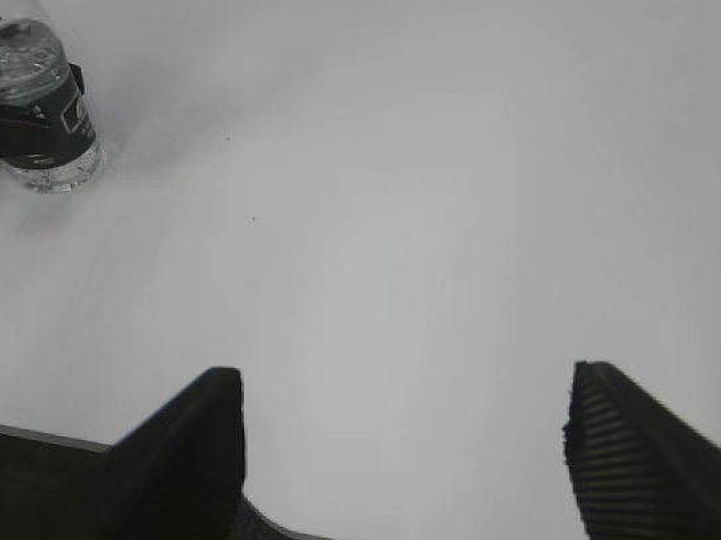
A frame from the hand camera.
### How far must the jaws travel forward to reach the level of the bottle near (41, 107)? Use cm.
30.5 centimeters

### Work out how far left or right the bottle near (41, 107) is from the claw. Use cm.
left: 21.4 centimeters

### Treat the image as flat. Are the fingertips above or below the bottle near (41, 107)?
below

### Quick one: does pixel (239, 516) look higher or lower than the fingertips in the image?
lower

